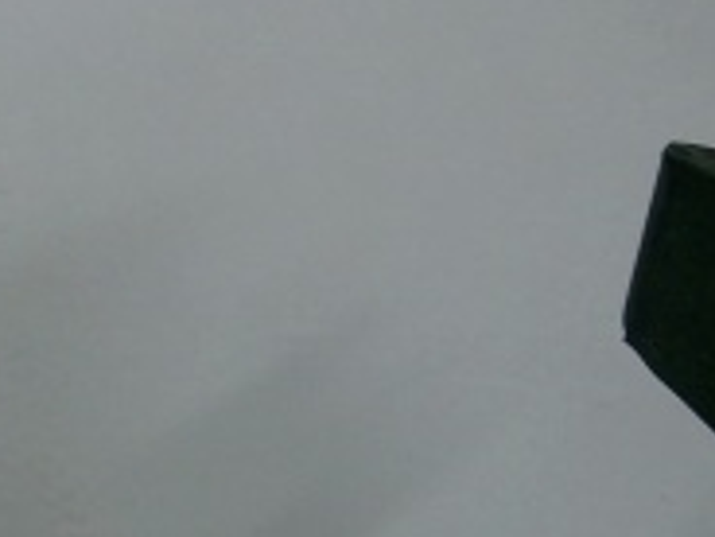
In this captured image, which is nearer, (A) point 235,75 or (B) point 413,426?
(B) point 413,426

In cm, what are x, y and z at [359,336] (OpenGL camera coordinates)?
(0.0, -1.7, -21.5)

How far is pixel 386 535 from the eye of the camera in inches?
7.33

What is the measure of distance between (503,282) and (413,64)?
0.09 meters

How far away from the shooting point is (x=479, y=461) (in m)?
0.20

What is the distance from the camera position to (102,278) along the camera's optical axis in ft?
0.69

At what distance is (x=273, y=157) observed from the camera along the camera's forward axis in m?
0.24

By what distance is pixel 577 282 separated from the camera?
0.24 metres

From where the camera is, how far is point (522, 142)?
0.27 meters

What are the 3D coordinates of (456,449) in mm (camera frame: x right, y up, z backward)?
(22, -42, -202)

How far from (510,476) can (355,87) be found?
12.9 cm

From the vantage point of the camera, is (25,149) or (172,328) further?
(25,149)

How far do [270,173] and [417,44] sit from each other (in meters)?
0.08

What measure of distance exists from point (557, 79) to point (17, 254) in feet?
0.59

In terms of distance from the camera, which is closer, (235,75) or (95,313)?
(95,313)

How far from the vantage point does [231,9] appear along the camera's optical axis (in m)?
0.28

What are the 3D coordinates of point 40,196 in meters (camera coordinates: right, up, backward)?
(-0.086, 0.020, -0.220)

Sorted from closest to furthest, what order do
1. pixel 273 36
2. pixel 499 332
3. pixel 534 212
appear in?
pixel 499 332 < pixel 534 212 < pixel 273 36

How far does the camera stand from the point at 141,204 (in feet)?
0.74

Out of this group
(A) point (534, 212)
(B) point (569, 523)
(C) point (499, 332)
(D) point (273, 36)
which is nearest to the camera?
(B) point (569, 523)

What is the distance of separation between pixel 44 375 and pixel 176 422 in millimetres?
33

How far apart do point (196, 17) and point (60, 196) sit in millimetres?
89

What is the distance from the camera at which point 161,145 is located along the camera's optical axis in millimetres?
239
